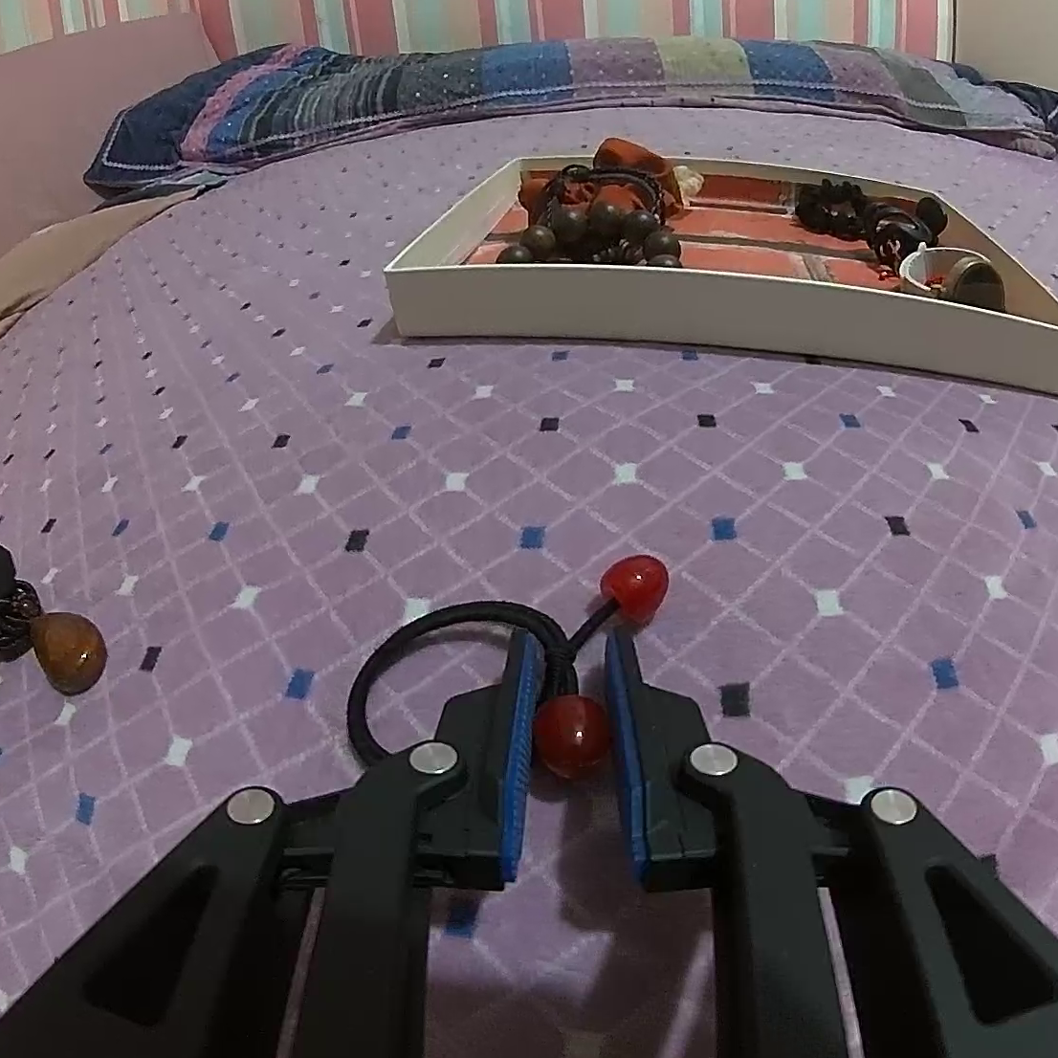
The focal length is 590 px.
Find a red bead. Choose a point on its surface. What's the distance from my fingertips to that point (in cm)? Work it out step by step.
Where the fingertips would meet: at (566, 664), depth ≈ 12.9 cm
Red bead: at (635, 581), depth ≈ 13.7 cm
Ahead = object depth - fingertip depth = 13.7 - 12.9 = 0.8 cm
Right of the fingertips ≈ 1.6 cm
Down from the fingertips ≈ -1.8 cm
Distance = √(ahead² + right² + down²) = √(0.8² + 1.6² + (-1.8)²) = 2.5 cm
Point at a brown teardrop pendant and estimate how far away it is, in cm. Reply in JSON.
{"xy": [66, 642], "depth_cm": 12.8}
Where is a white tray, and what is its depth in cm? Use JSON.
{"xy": [1033, 343], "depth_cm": 19.1}
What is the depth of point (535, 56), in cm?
85.4
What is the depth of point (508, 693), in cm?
9.5
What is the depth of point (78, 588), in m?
0.16
